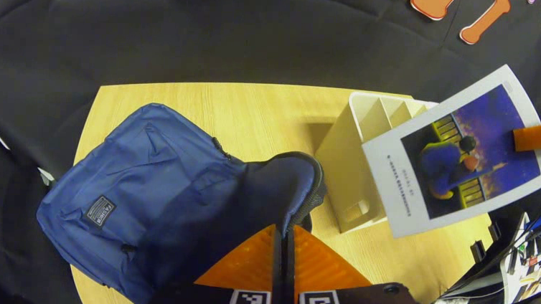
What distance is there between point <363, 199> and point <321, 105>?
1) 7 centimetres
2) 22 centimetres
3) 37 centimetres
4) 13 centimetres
3) 37 centimetres
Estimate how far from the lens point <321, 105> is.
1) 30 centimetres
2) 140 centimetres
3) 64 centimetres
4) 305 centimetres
3) 64 centimetres
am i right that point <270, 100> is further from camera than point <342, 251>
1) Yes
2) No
1) Yes
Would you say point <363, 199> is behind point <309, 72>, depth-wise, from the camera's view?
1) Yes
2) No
2) No
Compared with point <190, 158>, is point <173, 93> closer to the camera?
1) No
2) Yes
1) No
